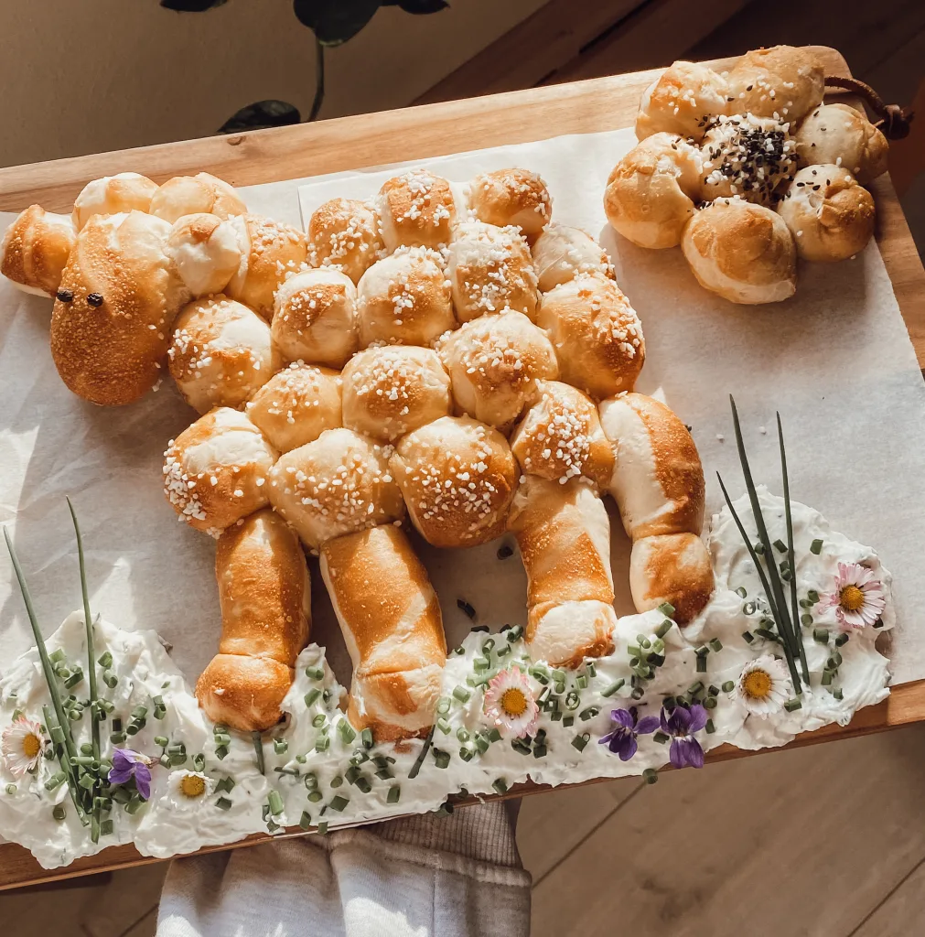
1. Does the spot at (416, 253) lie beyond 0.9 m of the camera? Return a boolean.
false
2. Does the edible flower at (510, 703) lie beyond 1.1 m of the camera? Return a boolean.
false
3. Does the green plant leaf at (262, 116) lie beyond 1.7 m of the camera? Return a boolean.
false
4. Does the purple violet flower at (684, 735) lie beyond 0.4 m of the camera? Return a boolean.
true
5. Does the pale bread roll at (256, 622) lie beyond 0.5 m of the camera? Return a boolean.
true
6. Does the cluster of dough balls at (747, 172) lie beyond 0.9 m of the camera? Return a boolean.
false
